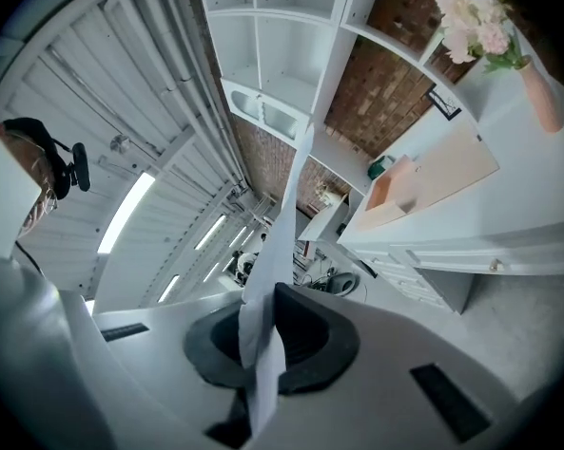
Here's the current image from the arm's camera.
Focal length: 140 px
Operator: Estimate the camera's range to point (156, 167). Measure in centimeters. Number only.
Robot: 130.0
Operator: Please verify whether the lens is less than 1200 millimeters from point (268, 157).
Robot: nope
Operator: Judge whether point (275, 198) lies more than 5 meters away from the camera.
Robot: nope
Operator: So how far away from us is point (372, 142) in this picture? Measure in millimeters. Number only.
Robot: 783
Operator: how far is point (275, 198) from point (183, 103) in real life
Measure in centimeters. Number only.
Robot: 279.3
